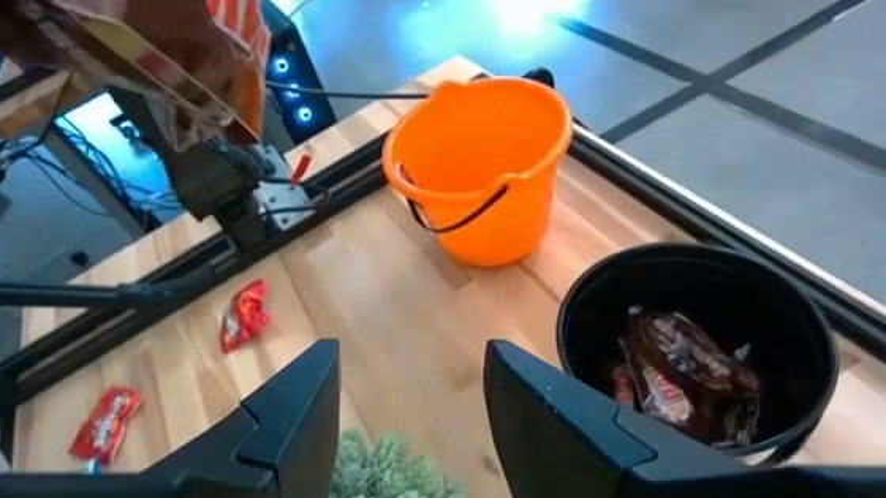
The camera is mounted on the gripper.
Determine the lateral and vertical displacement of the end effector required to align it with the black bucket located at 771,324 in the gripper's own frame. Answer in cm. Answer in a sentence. Aligning the claw with the black bucket located at 771,324 in the gripper's frame takes 24 centimetres to the right and 9 centimetres down.
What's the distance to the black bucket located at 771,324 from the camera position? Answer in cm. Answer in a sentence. The camera sees the black bucket located at 771,324 at a depth of 33 centimetres.
